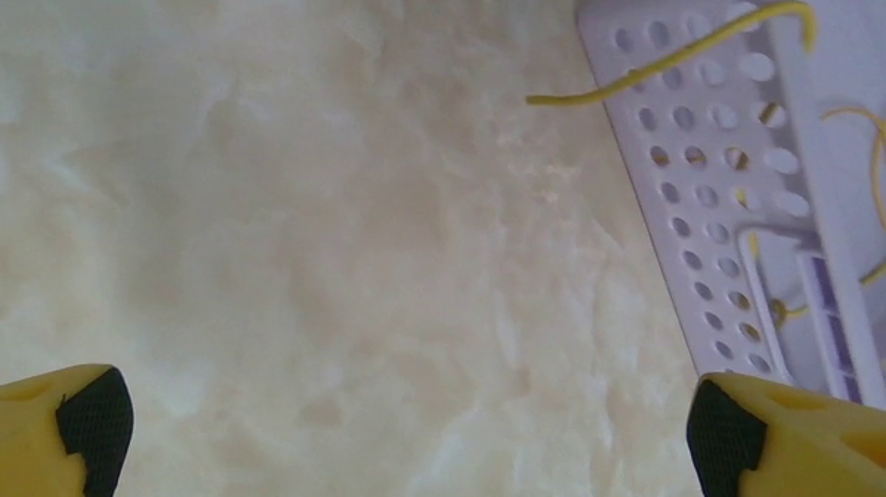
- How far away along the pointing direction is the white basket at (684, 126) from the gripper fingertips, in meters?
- About 0.12 m.
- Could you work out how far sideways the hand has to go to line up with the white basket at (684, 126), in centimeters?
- 9 cm to the right.
